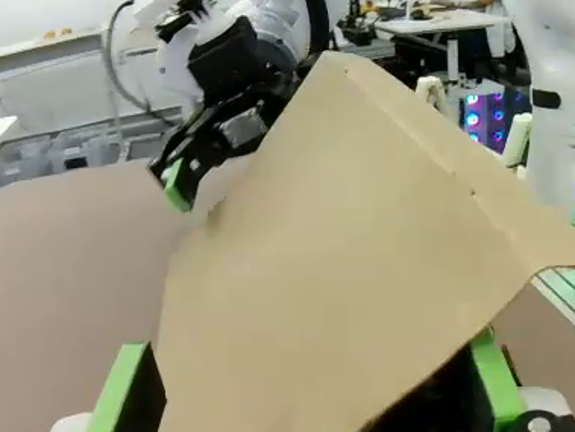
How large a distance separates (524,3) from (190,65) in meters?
0.52

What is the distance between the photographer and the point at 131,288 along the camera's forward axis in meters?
0.51

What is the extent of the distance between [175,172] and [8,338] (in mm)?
237

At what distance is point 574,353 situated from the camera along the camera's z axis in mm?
366

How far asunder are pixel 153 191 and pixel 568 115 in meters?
0.57

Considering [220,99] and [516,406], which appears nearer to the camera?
[516,406]

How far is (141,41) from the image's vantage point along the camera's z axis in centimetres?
206.6

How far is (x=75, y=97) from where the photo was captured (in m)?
3.33

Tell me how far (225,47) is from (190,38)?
0.05 meters

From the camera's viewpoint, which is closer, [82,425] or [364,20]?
[82,425]

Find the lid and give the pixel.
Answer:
(345, 273)

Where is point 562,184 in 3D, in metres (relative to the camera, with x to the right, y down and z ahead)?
(0.401, -0.043, 0.737)

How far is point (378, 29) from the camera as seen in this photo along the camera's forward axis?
2.37m

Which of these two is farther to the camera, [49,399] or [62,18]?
[62,18]

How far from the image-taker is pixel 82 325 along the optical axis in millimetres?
461

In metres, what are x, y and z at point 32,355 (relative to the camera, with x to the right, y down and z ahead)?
(-0.215, 0.120, 0.423)

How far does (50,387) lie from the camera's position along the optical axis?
389mm

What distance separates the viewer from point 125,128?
346.1cm
